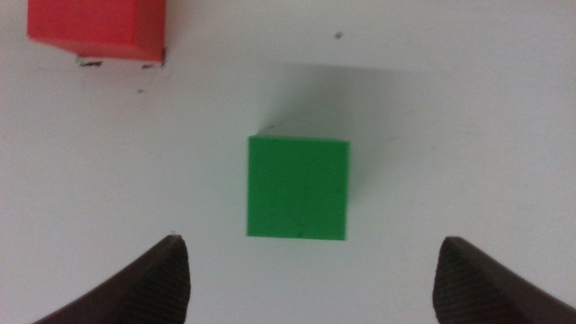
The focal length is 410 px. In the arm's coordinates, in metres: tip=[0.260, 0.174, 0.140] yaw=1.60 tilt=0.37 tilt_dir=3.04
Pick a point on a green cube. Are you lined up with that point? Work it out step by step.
Green cube: at (299, 187)
Spot straight below the gripper: (292, 233)
Offset right in the image ≈ 0.003 m
Offset up in the image ≈ 0.022 m
Image right, in the arm's axes = (cos(yaw), sin(yaw)) = (cos(1.60), sin(1.60)) = (-0.029, 1.000)
Image up, in the arm's axes = (-sin(yaw), cos(yaw)) = (-1.000, -0.029)
Move = offset right × image right + offset up × image up = 0.003 × (-0.029, 1.000) + 0.022 × (-1.000, -0.029) = (-0.022, 0.002) m
New position = tip + move = (0.260, 0.174) + (-0.022, 0.002) = (0.238, 0.176) m
Length of the move = √((-0.022)² + 0.002²) = 0.022 m
Lined up (within 0.02 m)? 0.022 ≥ 0.02, so no
